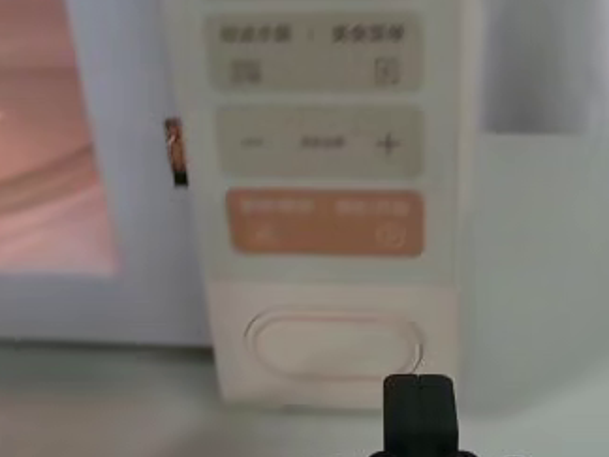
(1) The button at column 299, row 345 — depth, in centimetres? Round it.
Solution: 24 centimetres.
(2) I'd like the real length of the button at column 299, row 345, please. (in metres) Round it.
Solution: 0.06 metres.
